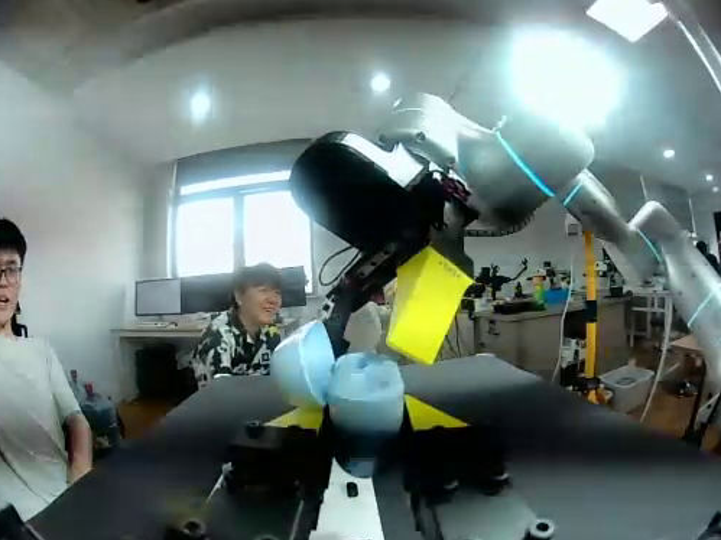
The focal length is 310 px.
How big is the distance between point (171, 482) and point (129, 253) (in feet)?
9.86

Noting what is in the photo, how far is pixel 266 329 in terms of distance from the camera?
1.19m

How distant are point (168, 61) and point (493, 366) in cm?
259.3

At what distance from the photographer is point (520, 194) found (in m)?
0.28

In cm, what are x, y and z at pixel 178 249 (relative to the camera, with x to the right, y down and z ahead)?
(-191.0, -23.9, 278.5)

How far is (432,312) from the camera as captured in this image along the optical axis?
0.352ft

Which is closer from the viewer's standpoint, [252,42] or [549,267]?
[252,42]

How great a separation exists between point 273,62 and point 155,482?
2.41m

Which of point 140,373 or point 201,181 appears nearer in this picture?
point 140,373

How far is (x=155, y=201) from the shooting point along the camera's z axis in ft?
8.77

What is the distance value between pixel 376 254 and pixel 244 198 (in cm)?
301.3

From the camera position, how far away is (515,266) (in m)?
2.70

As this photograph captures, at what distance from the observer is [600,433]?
23.3 centimetres

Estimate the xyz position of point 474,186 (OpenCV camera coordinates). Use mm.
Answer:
(122, -90, 303)

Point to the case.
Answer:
[340, 390]

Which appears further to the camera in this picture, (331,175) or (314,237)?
(314,237)

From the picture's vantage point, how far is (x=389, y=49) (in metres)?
1.79

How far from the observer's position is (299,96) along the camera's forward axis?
7.260 feet
